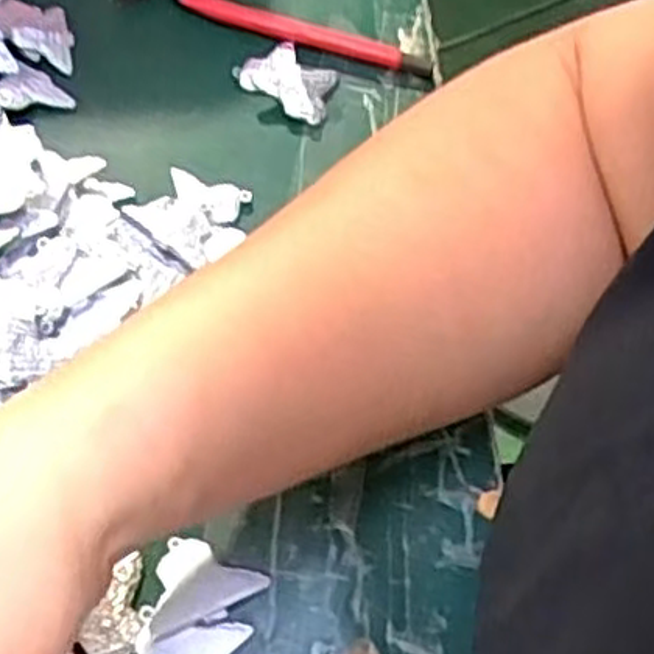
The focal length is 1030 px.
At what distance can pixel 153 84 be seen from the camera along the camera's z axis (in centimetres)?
40.0

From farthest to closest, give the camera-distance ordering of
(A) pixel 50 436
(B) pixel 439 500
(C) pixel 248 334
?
(B) pixel 439 500 → (C) pixel 248 334 → (A) pixel 50 436

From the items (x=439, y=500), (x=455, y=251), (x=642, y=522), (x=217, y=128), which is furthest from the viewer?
(x=217, y=128)

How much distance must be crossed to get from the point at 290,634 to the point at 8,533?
112 mm

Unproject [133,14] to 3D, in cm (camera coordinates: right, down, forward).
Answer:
(-7.8, -12.6, 41.1)

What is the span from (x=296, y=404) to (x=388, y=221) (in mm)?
57

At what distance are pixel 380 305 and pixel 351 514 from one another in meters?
0.075

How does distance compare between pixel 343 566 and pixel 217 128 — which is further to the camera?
pixel 217 128

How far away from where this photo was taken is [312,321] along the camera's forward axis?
25.9cm

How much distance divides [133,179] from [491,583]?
0.216 meters

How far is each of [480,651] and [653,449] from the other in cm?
5.7

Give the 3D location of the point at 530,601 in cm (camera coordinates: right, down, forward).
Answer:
(3.9, 5.3, 20.0)

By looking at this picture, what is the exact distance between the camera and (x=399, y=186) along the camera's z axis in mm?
280

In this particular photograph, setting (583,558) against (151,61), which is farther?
(151,61)

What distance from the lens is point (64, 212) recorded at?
33.8 cm

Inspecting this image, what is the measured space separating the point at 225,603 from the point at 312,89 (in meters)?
0.200

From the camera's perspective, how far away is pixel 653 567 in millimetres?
174

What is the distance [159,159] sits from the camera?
0.378m

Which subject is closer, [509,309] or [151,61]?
[509,309]

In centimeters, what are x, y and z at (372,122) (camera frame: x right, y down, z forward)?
(1.8, -8.0, 40.2)

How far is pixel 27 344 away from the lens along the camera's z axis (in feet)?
1.017

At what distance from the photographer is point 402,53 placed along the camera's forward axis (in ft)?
1.346

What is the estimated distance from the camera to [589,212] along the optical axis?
0.961 ft
